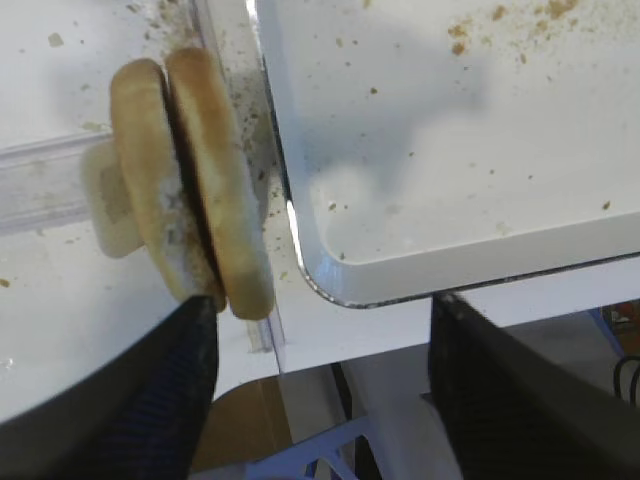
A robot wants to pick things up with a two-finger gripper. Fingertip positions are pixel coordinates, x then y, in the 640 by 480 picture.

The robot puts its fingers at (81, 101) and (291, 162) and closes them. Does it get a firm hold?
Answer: Yes

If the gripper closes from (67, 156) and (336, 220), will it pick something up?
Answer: Yes

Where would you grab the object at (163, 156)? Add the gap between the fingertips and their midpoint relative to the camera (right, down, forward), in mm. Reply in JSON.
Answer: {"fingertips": [[121, 210], [293, 166]], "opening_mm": 56, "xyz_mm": [-36, -9, 156]}

